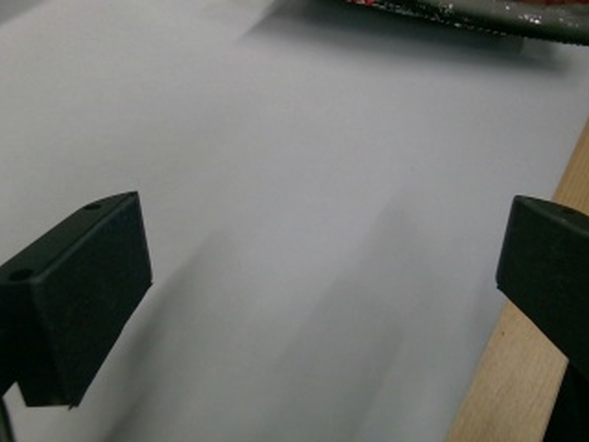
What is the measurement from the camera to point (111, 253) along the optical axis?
0.079 m

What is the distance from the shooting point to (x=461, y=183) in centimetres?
15.2

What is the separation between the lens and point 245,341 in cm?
11.2

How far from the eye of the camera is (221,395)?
10.4cm

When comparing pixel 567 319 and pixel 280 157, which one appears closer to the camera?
pixel 567 319

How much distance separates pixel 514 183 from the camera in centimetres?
15.6

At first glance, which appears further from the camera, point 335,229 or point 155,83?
point 155,83

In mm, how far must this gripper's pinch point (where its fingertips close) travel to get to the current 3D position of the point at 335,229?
23

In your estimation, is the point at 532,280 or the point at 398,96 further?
the point at 398,96

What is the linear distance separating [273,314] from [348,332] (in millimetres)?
23

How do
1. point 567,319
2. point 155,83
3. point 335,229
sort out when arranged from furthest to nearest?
point 155,83 → point 335,229 → point 567,319

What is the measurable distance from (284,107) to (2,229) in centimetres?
10.3

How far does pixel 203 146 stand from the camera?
0.470ft

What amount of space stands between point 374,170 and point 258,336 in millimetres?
74

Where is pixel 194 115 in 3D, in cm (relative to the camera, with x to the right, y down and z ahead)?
(-3.7, -4.0, 14.9)

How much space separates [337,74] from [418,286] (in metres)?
0.097

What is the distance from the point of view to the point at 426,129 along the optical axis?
163 millimetres

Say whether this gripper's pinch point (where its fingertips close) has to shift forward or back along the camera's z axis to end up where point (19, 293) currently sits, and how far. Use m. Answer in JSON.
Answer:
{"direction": "back", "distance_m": 0.051}

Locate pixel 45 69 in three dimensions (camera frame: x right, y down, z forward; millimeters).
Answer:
(-94, -57, 150)

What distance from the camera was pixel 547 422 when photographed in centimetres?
11.2

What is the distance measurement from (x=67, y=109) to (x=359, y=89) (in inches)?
4.47

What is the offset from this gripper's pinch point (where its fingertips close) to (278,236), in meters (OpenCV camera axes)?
(-0.016, 0.003, 0.018)

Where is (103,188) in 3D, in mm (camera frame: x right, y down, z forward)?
(-62, -10, 130)

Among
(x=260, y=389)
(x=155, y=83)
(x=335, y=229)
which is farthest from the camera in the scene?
(x=155, y=83)

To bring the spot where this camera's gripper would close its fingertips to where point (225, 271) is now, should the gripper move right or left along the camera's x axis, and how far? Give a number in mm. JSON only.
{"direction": "left", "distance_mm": 31}

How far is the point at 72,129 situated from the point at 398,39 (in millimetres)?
148

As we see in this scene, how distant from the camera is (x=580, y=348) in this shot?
0.240 ft
